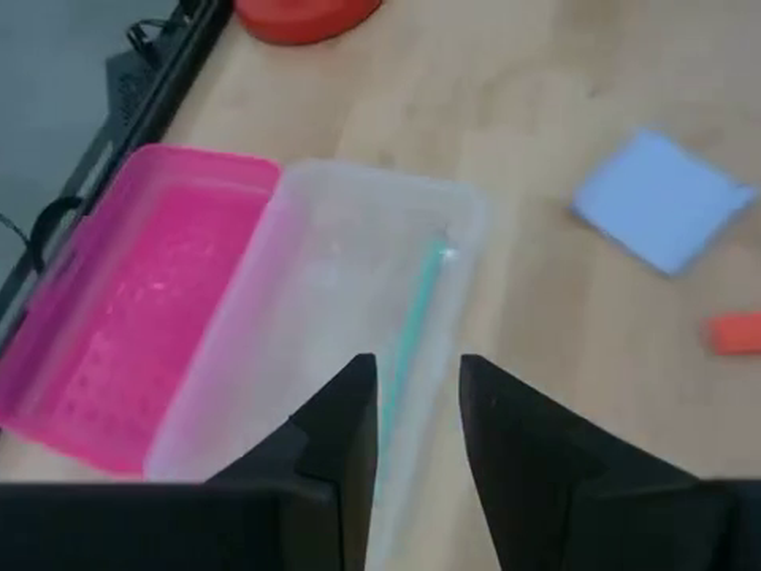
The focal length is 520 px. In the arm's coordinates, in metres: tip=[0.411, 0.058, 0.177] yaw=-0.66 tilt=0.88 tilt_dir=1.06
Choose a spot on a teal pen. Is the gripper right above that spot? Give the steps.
Teal pen: at (408, 324)
Going straight down, the gripper lands at: (455, 496)
Error right in the picture: about -0.019 m
Error up in the picture: about 0.095 m
Picture right, in the arm's axes = (cos(yaw), sin(yaw)) = (cos(-0.66), sin(-0.66)) = (0.790, -0.613)
Picture up, in the arm's axes = (-sin(yaw), cos(yaw)) = (0.613, 0.790)
Move = error right * picture right + error up * picture up = -0.019 * (0.790, -0.613) + 0.095 * (0.613, 0.790) = (0.043, 0.087) m
Goal = tip + move = (0.411, 0.058) + (0.043, 0.087) = (0.454, 0.145) m
Length of the move = sqrt(0.043^2 + 0.087^2) = 0.097 m
Lined up (within 0.02 m)? 0.097 >= 0.02, so no
